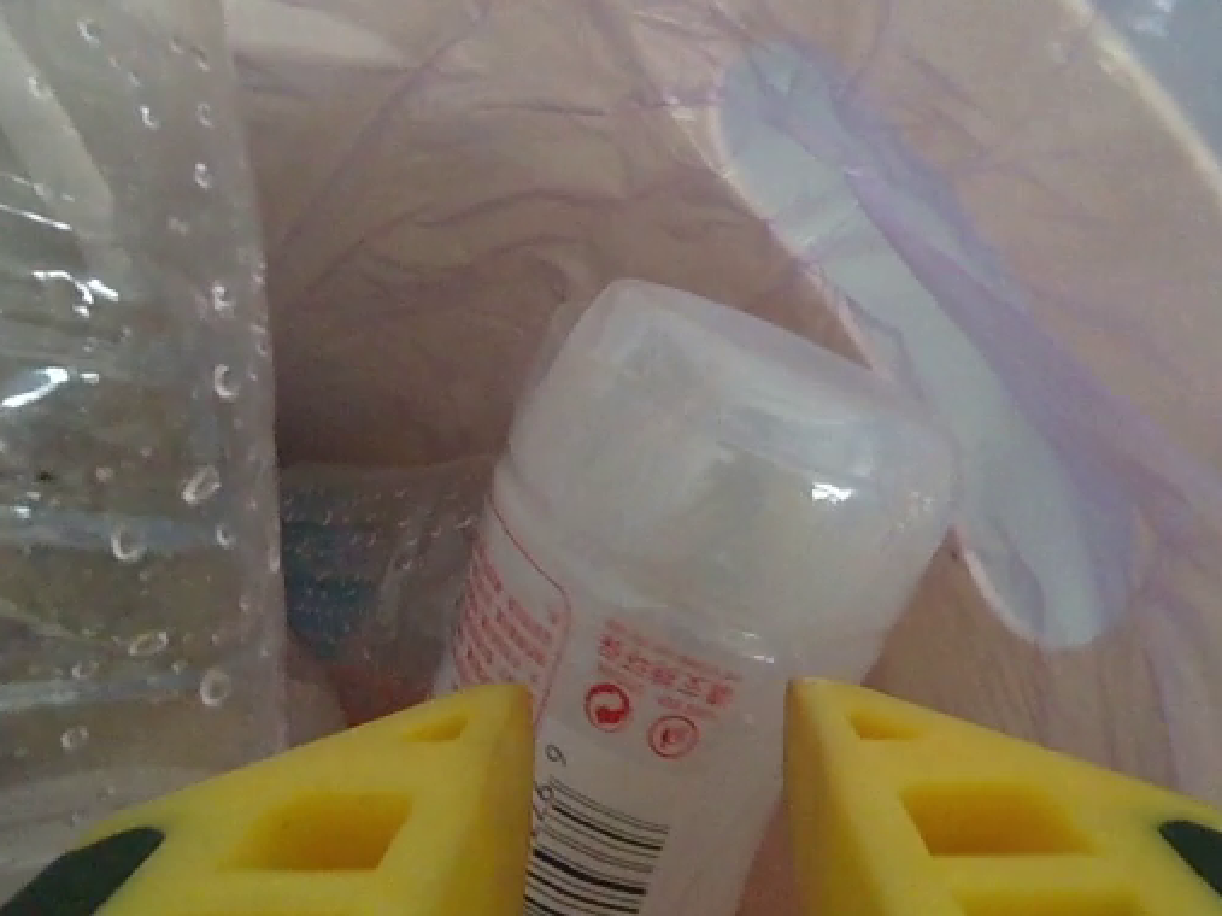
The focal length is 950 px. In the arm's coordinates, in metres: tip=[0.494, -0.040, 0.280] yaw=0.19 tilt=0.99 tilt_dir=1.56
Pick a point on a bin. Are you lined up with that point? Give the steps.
Bin: pixel (1208, 377)
Going straight down, the gripper lands at: (611, 755)
Offset right in the image ≈ 0.057 m
Offset up in the image ≈ 0.035 m
Image right, in the arm's axes = (cos(yaw), sin(yaw)) = (cos(0.19), sin(0.19)) = (0.982, 0.189)
Image up, in the arm's axes = (-sin(yaw), cos(yaw)) = (-0.189, 0.982)
Move = offset right · image right + offset up · image up = 0.057 · (0.982, 0.189) + 0.035 · (-0.189, 0.982) = (0.049, 0.045) m
Goal = tip + move = (0.494, -0.040) + (0.049, 0.045) = (0.543, 0.005) m
Distance to move = √(0.049² + 0.045²) = 0.067 m
Lined up (within 0.02 m)? 0.067 ≥ 0.02, so no
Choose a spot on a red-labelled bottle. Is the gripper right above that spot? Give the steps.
Red-labelled bottle: pixel (702, 521)
Going straight down, the gripper lands at: (611, 755)
Offset right in the image ≈ 0.005 m
Offset up in the image ≈ 0.022 m
Image right, in the arm's axes = (cos(yaw), sin(yaw)) = (cos(0.19), sin(0.19)) = (0.982, 0.189)
Image up, in the arm's axes = (-sin(yaw), cos(yaw)) = (-0.189, 0.982)
Move = offset right · image right + offset up · image up = 0.005 · (0.982, 0.189) + 0.022 · (-0.189, 0.982) = (0.001, 0.023) m
Goal = tip + move = (0.494, -0.040) + (0.001, 0.023) = (0.495, -0.017) m
Distance to move = √(0.001² + 0.023²) = 0.023 m
Lined up (within 0.02 m)? 0.023 ≥ 0.02, so no
